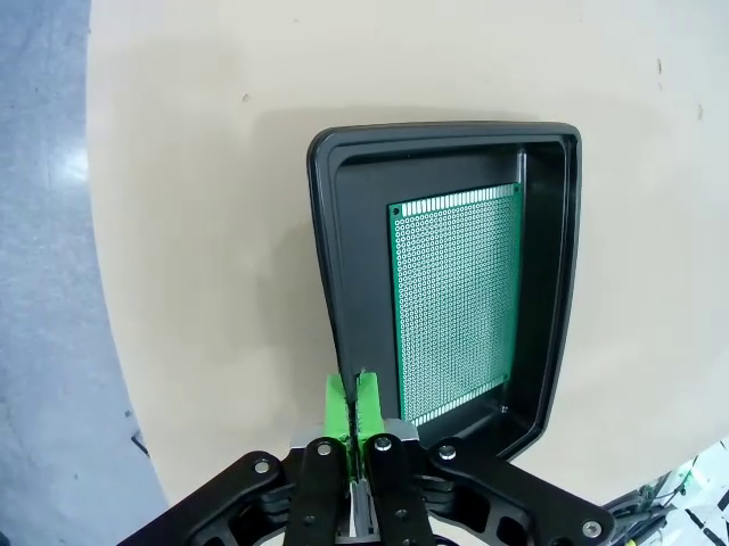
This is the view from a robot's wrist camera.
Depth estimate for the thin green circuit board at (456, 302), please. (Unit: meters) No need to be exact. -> 0.18 m
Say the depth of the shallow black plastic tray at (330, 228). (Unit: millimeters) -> 118 mm
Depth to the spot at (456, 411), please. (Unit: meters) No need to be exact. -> 0.21 m
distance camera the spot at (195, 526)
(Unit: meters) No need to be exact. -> 0.07 m
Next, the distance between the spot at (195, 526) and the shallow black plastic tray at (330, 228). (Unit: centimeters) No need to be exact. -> 9 cm
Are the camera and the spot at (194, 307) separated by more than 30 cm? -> no
